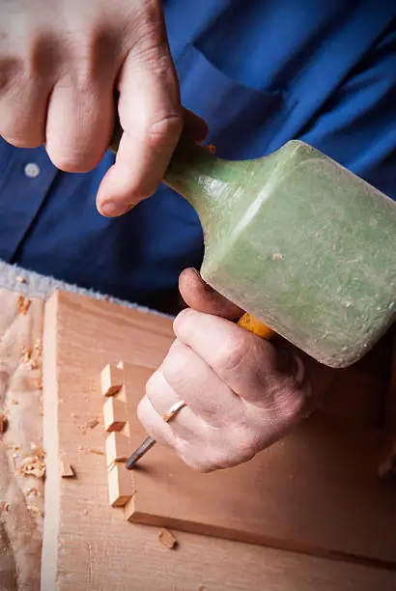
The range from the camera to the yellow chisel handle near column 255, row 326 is 23.9 inches.
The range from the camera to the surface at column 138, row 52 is 20.9 inches.
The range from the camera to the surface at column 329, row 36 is 28.6 inches.
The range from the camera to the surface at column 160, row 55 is 21.0 inches.
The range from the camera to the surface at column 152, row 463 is 26.8 inches.
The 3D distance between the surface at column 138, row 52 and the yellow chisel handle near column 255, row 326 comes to 7.2 inches.
